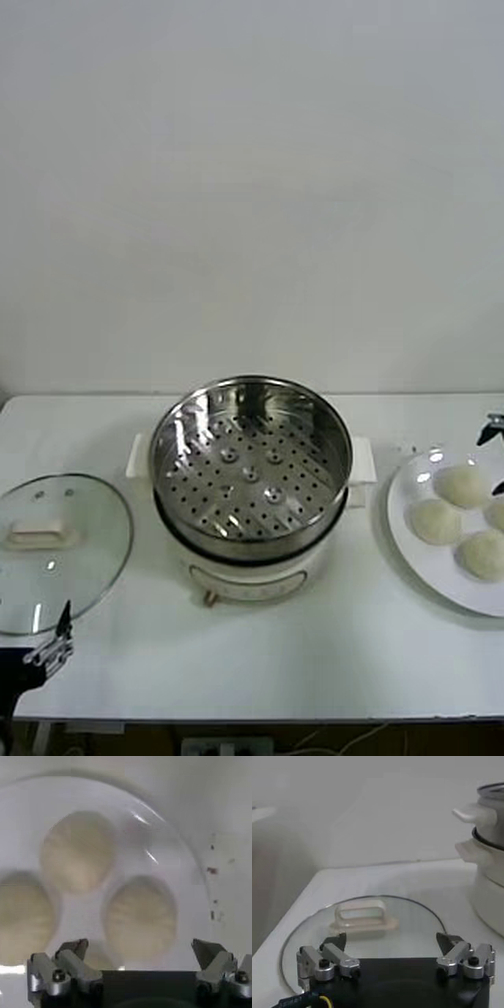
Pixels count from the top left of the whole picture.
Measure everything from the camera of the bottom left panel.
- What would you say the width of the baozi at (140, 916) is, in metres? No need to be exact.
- 0.09 m
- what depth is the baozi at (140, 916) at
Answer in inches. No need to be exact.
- 13 in
